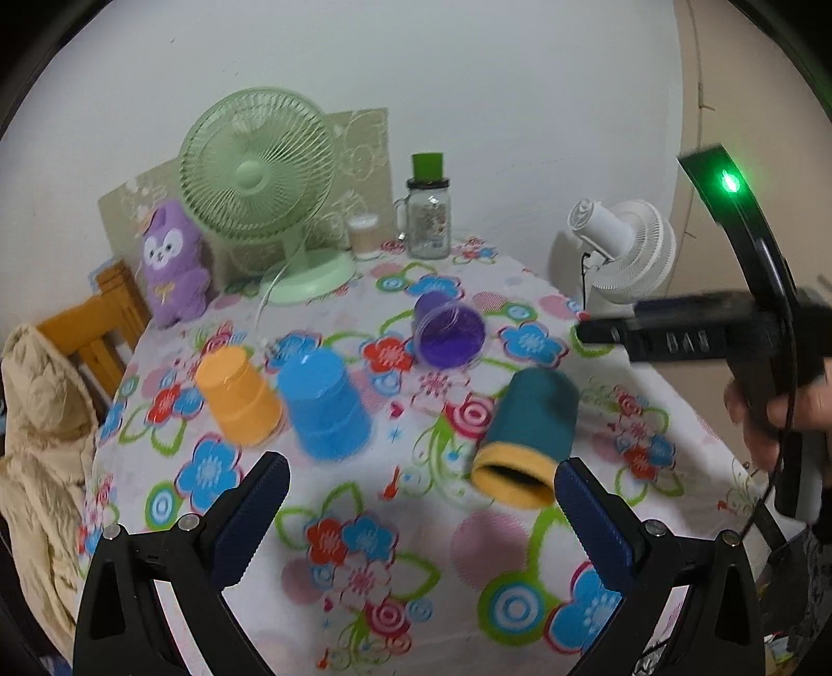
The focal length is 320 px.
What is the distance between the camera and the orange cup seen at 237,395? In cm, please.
23.2 centimeters.
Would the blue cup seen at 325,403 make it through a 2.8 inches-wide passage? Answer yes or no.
Yes.
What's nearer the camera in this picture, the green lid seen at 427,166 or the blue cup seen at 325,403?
The blue cup.
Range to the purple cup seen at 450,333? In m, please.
0.351 meters.
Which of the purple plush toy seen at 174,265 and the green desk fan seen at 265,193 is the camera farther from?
The purple plush toy.
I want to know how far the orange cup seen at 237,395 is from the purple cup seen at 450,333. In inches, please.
8.9 inches.
